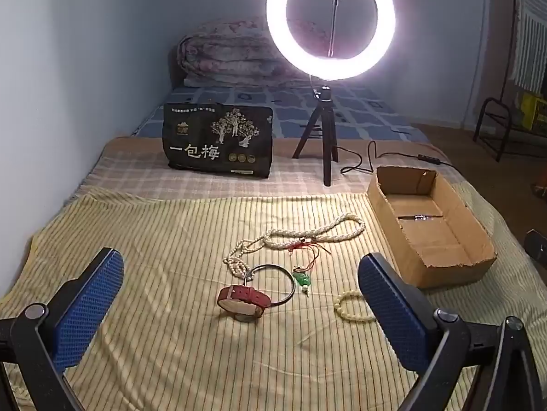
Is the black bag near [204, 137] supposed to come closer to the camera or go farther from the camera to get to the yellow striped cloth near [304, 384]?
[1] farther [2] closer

2

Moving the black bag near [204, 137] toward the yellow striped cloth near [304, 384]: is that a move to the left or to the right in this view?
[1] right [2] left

1

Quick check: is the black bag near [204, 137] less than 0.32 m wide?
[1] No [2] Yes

2

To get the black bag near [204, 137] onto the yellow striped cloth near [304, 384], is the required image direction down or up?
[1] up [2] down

2

